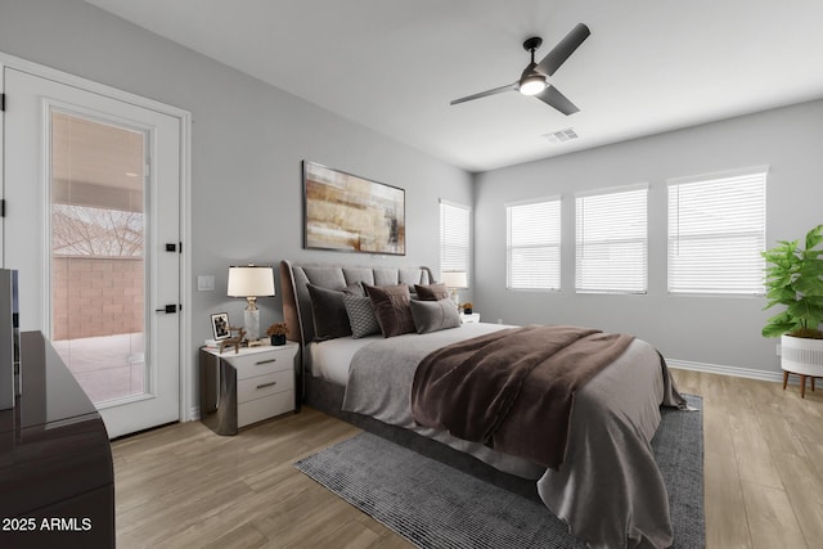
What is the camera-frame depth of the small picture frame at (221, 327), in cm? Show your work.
Opposite edges: (219, 313), (223, 339)
True size across the view: about 21.5 cm
Apparent size = sqrt((223 - 219)^2 + (339 - 313)^2) = 26 px
Focal length: about 370 px
Distance from the camera = focal length * true size / apparent size = 370 * 21.5 / 26 = 306.0 cm
